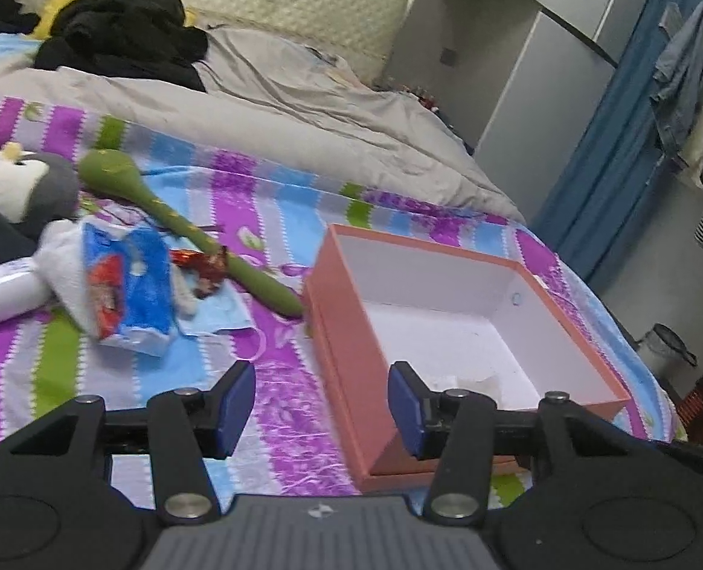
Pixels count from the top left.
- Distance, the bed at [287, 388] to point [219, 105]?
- Around 63.1 centimetres.
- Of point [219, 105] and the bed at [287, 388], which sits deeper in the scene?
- Point [219, 105], it's more distant.
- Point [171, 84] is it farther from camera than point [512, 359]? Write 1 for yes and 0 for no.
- 1
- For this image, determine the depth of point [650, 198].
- Its depth is about 199.8 centimetres.
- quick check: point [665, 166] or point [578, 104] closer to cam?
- Pretty sure it's point [665, 166].
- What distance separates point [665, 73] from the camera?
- Around 114.0 centimetres.
